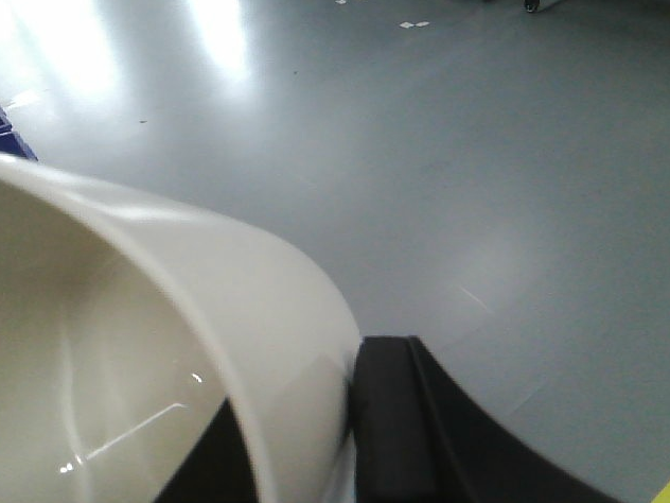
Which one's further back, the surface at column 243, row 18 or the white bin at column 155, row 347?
The surface at column 243, row 18 is deeper.
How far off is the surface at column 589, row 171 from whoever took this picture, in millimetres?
The surface at column 589, row 171 sits about 1595 millimetres away.
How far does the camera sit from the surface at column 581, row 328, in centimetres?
Roughly 123.2 centimetres.
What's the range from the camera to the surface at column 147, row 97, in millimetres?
Depth: 2456 millimetres.
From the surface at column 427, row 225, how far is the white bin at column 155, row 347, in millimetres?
I get 1420 millimetres.
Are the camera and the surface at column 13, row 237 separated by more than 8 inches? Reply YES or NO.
NO
